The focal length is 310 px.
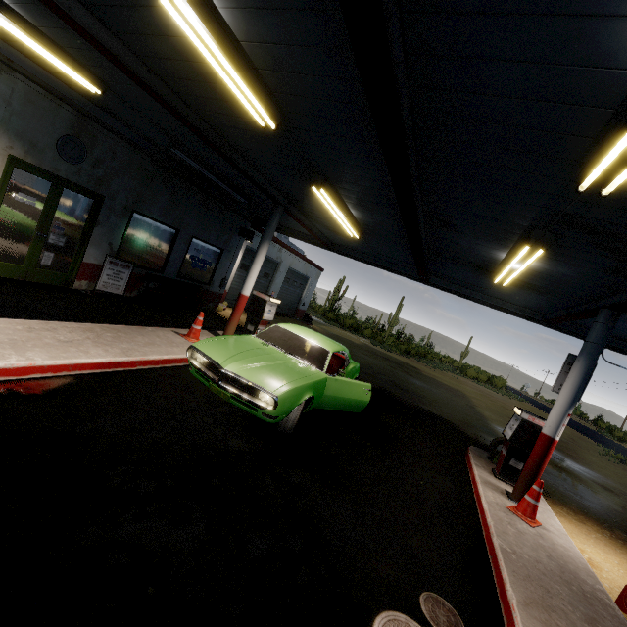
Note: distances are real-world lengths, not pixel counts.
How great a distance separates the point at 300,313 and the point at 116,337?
17.8m

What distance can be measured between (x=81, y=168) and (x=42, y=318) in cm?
391

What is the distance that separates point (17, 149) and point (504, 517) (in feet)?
36.8

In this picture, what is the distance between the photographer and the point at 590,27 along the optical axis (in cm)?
175

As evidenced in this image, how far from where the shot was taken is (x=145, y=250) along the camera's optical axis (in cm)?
964

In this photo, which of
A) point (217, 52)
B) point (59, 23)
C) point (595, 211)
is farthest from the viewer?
point (59, 23)

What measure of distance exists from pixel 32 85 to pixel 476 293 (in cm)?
1181

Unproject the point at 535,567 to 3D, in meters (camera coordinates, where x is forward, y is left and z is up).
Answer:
(4.00, -2.83, -3.24)

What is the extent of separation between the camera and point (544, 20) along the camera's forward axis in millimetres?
1809

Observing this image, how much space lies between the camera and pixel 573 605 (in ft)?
11.7

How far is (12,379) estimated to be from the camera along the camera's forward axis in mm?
3744

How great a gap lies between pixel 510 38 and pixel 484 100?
565 millimetres

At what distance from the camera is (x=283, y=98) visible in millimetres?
3682

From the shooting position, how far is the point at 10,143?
6.20 metres

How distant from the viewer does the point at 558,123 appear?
246cm

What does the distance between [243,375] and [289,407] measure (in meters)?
0.83

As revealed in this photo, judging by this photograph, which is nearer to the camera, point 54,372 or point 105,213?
point 54,372

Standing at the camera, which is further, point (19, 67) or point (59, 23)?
point (19, 67)

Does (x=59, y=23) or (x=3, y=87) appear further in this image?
(x=3, y=87)

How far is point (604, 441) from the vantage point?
99.0 ft

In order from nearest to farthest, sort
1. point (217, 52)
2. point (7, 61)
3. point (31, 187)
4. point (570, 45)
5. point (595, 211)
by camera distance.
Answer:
1. point (570, 45)
2. point (217, 52)
3. point (595, 211)
4. point (7, 61)
5. point (31, 187)

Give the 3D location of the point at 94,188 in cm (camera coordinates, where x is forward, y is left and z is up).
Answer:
(777, 542, 309)

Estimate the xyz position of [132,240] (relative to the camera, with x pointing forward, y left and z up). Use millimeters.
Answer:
(9172, 5288, 2135)
